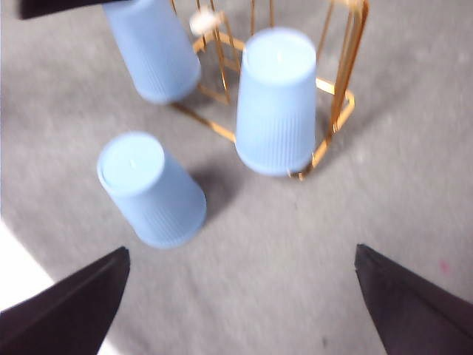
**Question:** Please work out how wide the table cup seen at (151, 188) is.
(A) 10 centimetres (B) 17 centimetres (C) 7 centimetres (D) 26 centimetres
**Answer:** C

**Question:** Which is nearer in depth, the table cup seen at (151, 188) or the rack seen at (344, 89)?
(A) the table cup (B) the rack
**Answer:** A

